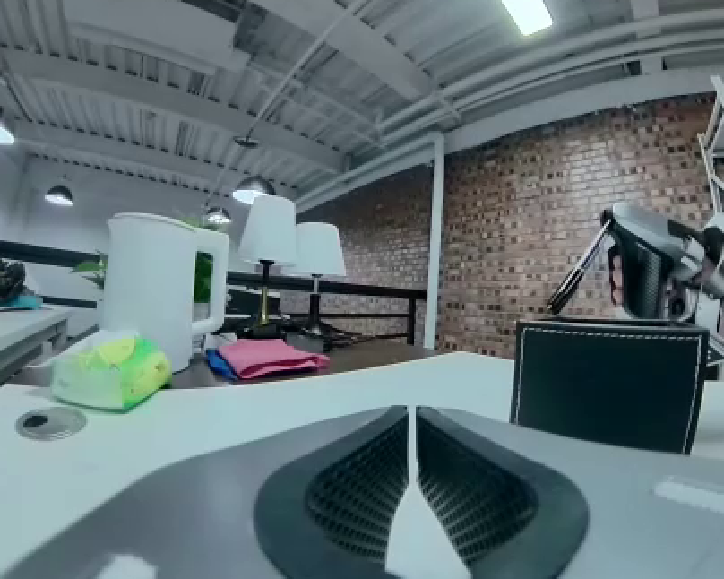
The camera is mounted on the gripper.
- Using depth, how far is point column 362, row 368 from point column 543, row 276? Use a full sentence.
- A straight line from point column 362, row 368 to point column 543, row 276 would be 7.0ft long.
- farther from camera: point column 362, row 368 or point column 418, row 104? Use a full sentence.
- Between point column 362, row 368 and point column 418, row 104, the greater distance from the camera belongs to point column 418, row 104.
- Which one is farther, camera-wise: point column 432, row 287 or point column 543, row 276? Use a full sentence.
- Of the two, point column 432, row 287 and point column 543, row 276, the farther is point column 432, row 287.
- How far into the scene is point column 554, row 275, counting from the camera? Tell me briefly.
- Point column 554, row 275 is at a depth of 6.2ft.
